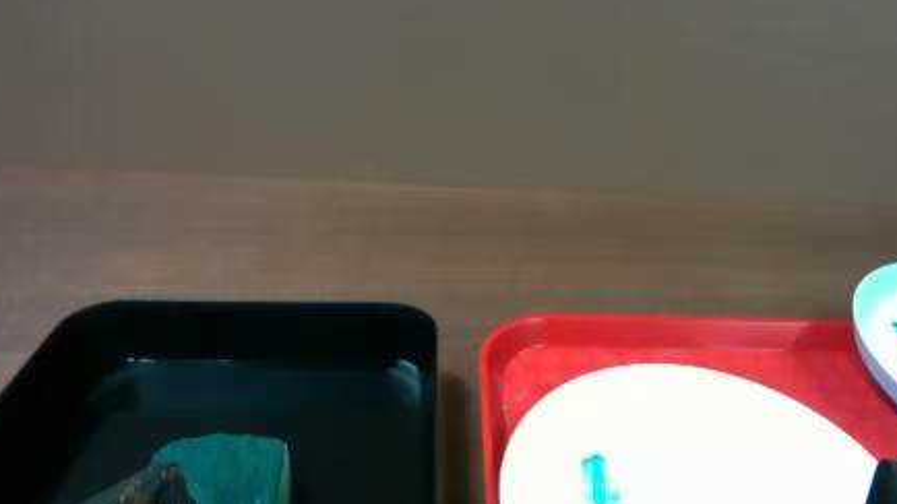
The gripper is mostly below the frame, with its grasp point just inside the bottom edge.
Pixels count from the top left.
which way to nudge the arm for the white plate at pixel (662, 447), left or right
right
fingertips—the green sponge at pixel (234, 465) distance?
about 218 mm
distance from fingertips to the red tray at pixel (794, 354)?
about 372 mm
400 mm forward along the gripper axis — would that still leave it short of the white plate at pixel (662, 447)?
no
